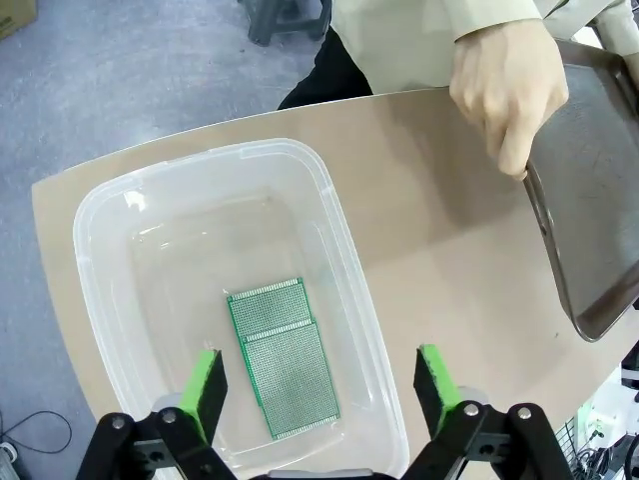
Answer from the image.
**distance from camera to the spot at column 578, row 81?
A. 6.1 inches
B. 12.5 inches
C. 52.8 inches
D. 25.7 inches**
B

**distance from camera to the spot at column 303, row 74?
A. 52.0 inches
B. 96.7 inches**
A

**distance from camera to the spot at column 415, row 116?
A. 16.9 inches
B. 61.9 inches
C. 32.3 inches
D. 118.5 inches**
A

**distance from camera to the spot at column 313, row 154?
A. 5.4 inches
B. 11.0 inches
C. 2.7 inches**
B

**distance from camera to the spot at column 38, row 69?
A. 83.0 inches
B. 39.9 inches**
B

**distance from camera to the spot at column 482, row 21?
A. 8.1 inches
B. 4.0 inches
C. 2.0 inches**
A

